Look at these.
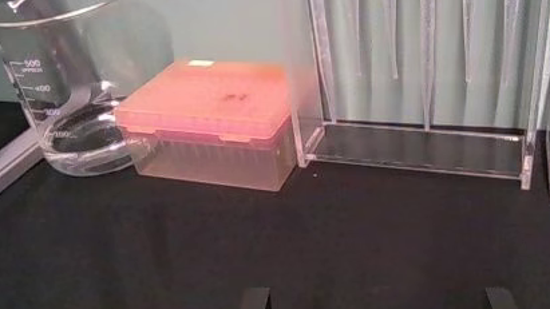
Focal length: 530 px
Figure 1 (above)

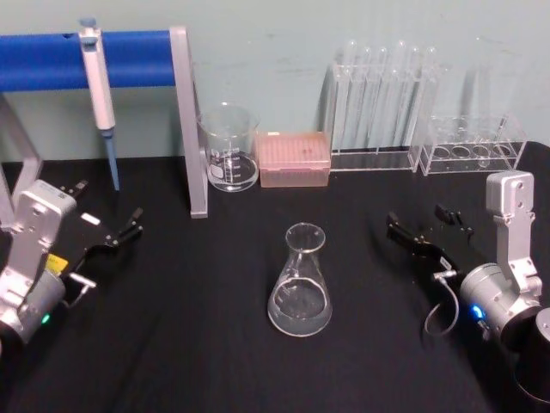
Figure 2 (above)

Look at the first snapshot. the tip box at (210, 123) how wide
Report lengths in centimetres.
Close to 11.8 centimeters.

